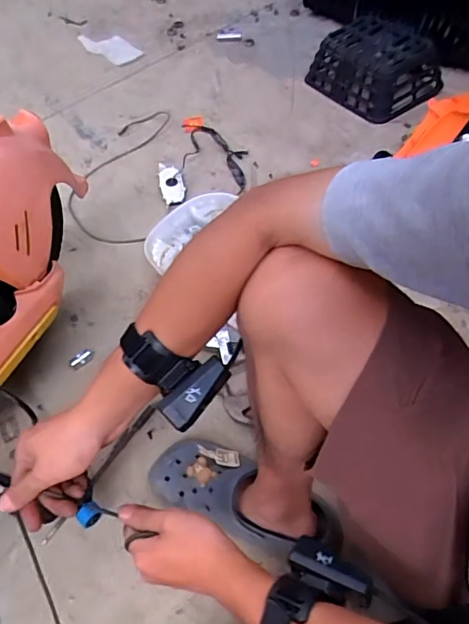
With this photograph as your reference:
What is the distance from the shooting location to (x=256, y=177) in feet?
3.80

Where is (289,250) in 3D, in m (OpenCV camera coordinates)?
(0.042, -0.047, 0.361)

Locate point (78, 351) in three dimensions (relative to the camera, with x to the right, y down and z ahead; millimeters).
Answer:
(-277, 71, 840)

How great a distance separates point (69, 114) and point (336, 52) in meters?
0.78

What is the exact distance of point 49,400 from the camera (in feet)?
2.60

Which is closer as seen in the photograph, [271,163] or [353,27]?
[271,163]

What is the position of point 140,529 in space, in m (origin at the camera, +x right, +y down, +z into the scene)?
(-0.087, 0.201, 0.435)

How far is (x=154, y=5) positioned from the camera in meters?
1.94

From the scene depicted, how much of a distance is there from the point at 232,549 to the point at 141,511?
0.10 m

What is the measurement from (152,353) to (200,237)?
106mm

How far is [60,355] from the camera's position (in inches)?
33.53

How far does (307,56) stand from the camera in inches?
59.32

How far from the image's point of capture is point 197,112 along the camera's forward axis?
1.33m

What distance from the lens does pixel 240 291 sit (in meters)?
0.40

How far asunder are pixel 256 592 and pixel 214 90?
138.5 centimetres

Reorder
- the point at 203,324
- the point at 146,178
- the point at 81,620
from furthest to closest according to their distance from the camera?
the point at 146,178 > the point at 81,620 > the point at 203,324

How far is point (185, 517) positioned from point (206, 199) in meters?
0.74

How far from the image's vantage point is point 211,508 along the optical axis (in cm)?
62.2

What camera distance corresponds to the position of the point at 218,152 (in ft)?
3.95

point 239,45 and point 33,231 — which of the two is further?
point 239,45

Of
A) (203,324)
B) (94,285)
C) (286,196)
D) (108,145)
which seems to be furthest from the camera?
(108,145)

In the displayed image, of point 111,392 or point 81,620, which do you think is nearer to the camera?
point 111,392

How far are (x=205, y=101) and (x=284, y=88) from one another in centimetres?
24.2
